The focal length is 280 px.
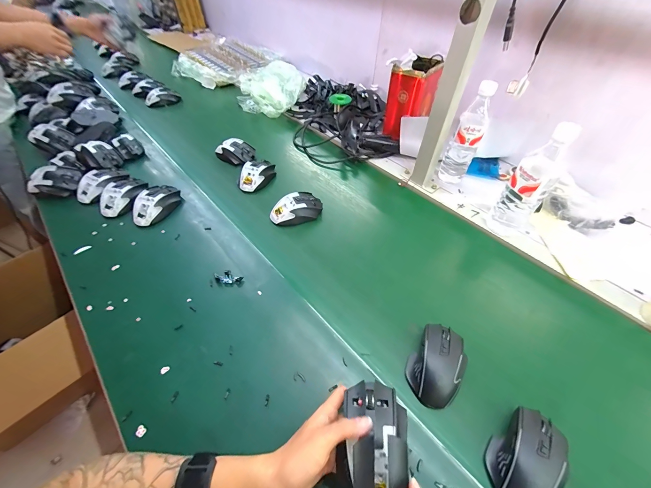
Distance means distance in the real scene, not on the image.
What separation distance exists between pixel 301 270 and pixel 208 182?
1.336 feet

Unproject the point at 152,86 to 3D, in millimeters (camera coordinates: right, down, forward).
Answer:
(-614, -562, 991)

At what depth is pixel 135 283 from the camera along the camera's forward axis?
508 millimetres

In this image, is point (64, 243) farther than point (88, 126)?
No

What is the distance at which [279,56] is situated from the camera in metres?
1.254

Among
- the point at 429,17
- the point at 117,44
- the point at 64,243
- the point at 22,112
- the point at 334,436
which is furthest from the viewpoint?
the point at 117,44

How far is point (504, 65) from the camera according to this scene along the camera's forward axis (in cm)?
66.3

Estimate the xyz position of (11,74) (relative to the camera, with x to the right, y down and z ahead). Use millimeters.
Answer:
(-1204, -648, 1067)

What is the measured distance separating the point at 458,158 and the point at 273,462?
67.4cm

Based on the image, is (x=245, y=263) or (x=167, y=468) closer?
(x=167, y=468)

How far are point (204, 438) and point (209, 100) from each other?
1.094 m

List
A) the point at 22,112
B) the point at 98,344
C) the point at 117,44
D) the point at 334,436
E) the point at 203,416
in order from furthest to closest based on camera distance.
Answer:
the point at 117,44, the point at 22,112, the point at 98,344, the point at 203,416, the point at 334,436

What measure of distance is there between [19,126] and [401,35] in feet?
3.871

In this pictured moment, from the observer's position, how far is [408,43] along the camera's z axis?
2.703 ft

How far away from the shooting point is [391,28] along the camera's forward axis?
33.05 inches

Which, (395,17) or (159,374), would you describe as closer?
(159,374)

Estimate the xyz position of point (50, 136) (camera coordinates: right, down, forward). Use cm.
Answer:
(-73.4, -28.8, 74.5)

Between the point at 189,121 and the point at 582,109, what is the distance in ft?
3.617

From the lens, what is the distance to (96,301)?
47.7 cm

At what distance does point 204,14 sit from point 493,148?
5.621 ft

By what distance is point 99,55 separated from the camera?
46.64 inches

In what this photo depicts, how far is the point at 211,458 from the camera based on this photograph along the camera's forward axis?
0.952 feet

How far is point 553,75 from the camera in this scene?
610mm
